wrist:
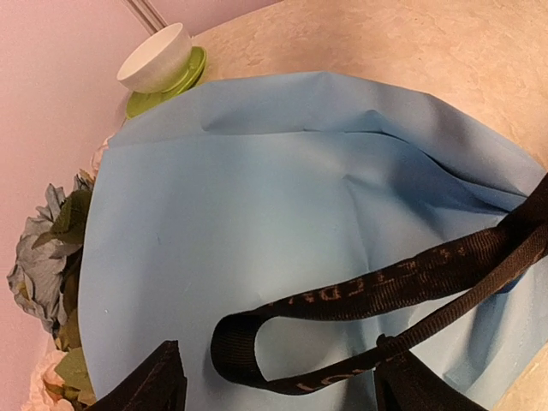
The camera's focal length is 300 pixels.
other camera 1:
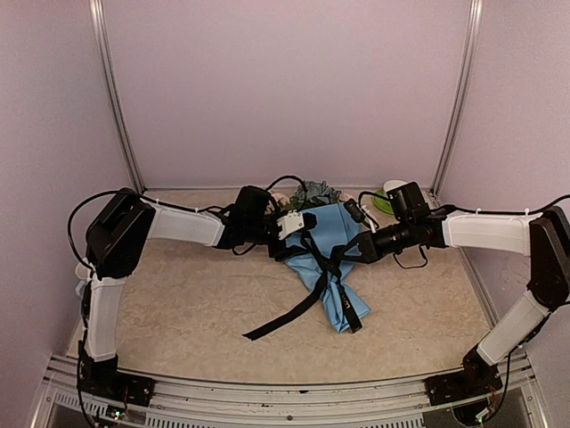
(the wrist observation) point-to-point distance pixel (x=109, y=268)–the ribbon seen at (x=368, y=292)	4.7 in.
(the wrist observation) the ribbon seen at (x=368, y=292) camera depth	3.4 in.
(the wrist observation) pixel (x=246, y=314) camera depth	4.5 in.
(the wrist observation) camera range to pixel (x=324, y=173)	6.2 in.
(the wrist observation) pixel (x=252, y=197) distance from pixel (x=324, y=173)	1.6 in.
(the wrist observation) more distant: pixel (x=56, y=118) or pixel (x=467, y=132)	Pixel (x=56, y=118).
